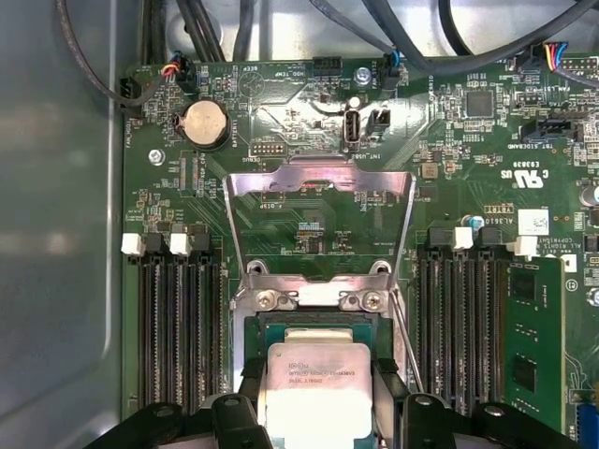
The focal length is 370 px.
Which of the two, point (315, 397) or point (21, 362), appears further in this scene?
point (315, 397)

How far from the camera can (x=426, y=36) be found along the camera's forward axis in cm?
17.9

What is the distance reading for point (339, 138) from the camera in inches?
6.57

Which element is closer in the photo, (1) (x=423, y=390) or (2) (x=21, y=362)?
(2) (x=21, y=362)

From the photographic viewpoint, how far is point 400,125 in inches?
6.53

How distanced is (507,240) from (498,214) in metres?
0.012

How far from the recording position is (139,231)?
0.559ft

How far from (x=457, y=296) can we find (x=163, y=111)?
6.14 inches

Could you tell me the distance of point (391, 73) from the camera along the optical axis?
154mm

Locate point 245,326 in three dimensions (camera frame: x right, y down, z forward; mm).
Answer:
(-23, 43, 164)

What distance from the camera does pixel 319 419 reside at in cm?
14.9

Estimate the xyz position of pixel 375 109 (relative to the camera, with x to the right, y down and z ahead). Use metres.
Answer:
(0.033, -0.051, 0.158)

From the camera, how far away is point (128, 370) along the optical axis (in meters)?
0.167

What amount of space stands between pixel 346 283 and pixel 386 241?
0.025 m

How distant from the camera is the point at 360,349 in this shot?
5.96 inches

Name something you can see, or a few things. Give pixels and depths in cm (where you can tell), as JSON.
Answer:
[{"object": "round coin battery", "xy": [205, 123], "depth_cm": 16.5}, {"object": "cover", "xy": [281, 183]}, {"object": "cpu", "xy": [317, 383], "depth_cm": 14.9}]

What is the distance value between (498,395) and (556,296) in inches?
2.13

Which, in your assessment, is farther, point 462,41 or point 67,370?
point 462,41
